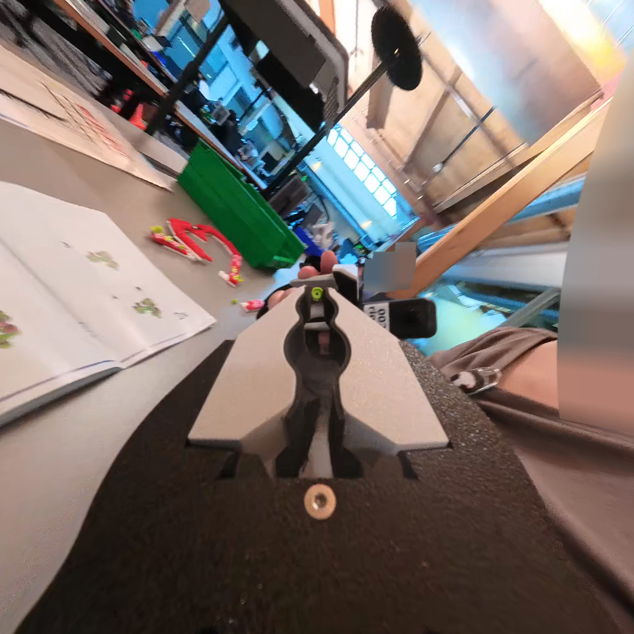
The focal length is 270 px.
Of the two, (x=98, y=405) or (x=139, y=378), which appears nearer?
(x=98, y=405)

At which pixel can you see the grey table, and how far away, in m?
[68,480], 0.126 m

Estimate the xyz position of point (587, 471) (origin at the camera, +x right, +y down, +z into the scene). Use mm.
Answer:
(211, 120, 207)

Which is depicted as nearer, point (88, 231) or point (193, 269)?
point (88, 231)

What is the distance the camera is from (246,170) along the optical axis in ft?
13.079

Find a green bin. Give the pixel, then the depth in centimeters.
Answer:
(236, 209), 57.3 centimeters

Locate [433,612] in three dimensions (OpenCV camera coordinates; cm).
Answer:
(1.7, 4.2, 3.8)

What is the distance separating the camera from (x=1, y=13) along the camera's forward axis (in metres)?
2.523

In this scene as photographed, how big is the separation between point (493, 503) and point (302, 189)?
2.218 metres

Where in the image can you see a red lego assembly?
[188,236]

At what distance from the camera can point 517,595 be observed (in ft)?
0.130

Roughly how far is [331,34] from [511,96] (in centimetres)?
204.3

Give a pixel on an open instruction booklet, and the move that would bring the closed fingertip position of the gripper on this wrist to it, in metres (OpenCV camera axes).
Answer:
(86,291), offset (-0.174, -0.004, 0.048)

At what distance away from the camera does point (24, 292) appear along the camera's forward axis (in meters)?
0.153

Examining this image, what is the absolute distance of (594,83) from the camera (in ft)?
5.477

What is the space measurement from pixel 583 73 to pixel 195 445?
111.10 inches

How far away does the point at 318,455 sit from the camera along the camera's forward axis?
0.301m

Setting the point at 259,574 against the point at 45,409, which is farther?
the point at 45,409

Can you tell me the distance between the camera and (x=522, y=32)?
1.698 meters

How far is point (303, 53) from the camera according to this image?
532 millimetres

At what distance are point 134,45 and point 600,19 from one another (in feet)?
18.180
